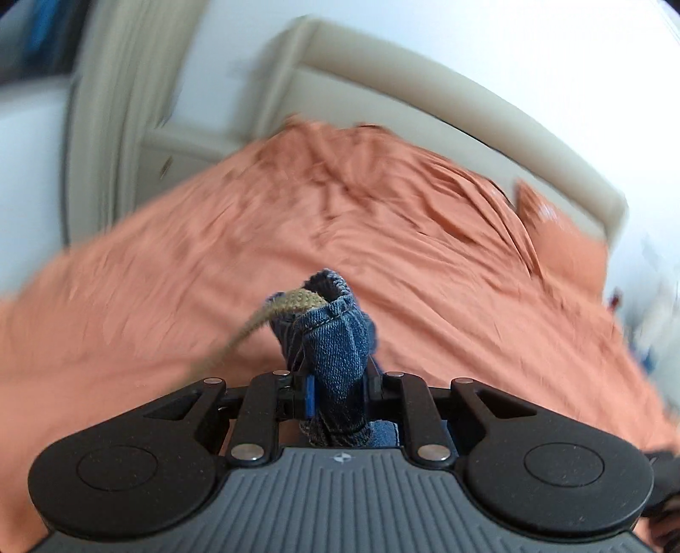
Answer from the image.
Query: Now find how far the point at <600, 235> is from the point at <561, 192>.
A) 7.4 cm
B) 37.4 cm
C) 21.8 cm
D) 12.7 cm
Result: B
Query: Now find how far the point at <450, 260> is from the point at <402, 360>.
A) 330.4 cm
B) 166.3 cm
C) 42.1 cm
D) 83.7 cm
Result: C
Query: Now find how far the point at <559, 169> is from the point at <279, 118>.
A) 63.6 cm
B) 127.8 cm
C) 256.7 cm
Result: B
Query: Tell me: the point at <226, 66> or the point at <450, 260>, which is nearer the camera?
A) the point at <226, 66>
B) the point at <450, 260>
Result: B
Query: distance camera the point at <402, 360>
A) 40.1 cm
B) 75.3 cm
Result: A
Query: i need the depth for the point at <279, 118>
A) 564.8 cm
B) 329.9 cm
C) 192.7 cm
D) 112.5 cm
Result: D
